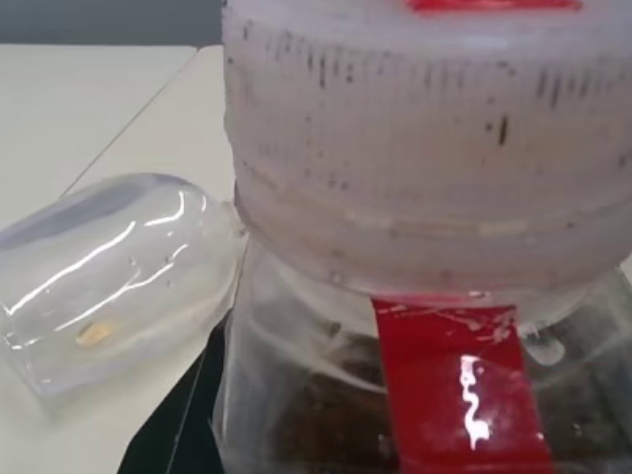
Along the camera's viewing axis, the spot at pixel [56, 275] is 23.0cm out.
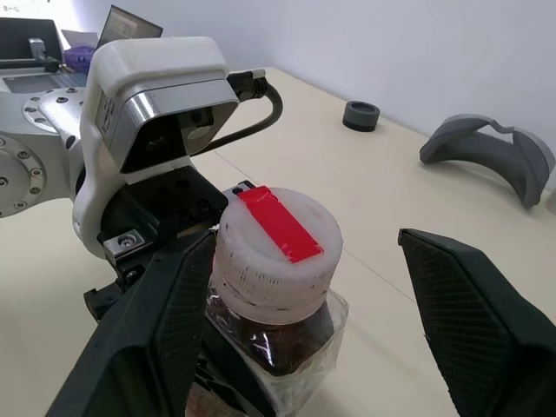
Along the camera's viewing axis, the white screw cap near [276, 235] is 11.2cm out.
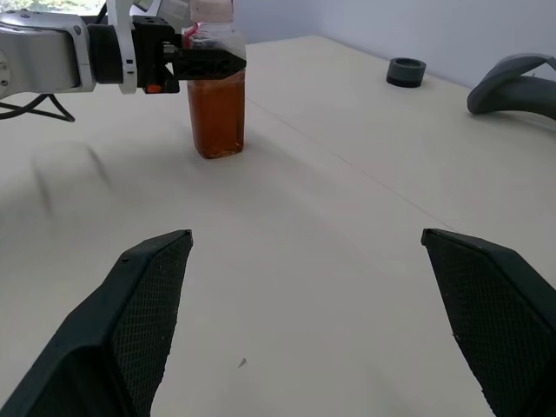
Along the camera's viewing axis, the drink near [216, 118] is 35.6cm out.
